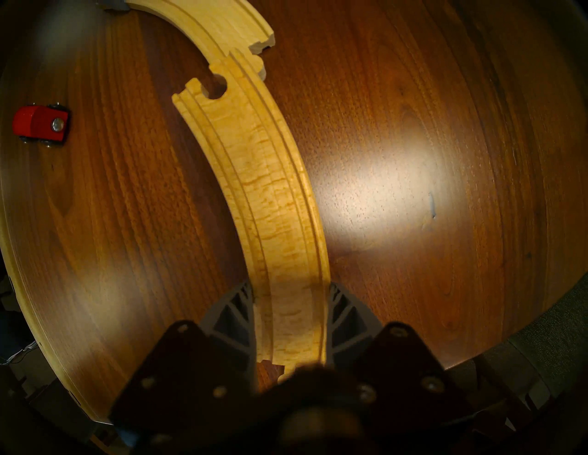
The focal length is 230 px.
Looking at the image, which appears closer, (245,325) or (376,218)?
(245,325)

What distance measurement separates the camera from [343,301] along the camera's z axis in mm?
100

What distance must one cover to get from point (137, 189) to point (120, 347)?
132 millimetres

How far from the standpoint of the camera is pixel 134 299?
0.151 meters

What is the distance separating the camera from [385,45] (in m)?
0.118

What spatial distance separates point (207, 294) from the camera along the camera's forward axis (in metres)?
0.147

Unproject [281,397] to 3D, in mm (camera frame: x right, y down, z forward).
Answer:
(-2, 42, 50)

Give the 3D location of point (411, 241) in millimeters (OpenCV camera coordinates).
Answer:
(77, 10, 137)

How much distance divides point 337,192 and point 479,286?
0.124m

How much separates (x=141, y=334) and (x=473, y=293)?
24.9cm

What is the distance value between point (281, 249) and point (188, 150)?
0.283 feet

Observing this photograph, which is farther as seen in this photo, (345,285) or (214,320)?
(345,285)

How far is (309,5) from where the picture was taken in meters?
0.116

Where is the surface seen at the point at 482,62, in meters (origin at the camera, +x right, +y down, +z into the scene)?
(0.132, -0.112, 0.115)

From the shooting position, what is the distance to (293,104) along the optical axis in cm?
12.7

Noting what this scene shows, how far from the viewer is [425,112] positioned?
0.407ft

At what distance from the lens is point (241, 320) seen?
8.7cm

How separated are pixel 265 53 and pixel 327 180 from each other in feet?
0.280

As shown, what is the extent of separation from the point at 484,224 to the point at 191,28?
215 millimetres

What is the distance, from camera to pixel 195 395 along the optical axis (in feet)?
0.167

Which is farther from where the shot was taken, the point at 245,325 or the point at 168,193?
the point at 168,193
